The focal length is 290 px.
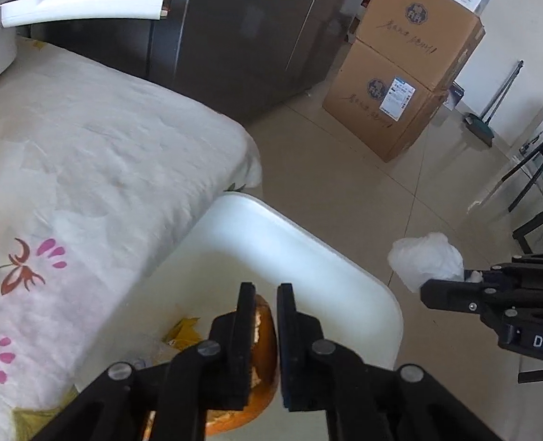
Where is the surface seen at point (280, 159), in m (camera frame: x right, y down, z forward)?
(0.024, -0.158, 0.732)

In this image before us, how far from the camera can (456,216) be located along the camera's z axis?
90.9cm

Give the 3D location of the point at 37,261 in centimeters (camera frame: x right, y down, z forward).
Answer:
(-13.5, 2.4, 12.5)

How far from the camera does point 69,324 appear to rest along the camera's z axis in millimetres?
114

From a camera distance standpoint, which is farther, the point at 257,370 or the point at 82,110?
the point at 82,110

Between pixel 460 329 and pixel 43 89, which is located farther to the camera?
pixel 460 329

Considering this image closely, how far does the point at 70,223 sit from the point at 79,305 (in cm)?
5.5

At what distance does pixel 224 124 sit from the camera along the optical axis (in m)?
0.245

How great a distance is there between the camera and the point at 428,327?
22.83 inches

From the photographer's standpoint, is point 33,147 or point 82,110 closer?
point 33,147

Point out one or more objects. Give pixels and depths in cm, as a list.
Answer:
- table [102, 150]: 18.8 cm
- orange peel [263, 346]: 9.8 cm

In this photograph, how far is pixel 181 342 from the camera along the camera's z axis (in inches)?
14.49

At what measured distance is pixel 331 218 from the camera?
669 millimetres

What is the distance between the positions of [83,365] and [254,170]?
21.6 cm

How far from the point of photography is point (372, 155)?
0.915 meters

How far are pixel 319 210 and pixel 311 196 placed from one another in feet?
0.134

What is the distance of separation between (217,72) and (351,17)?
69.6 centimetres

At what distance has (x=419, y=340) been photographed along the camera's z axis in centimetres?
55.0
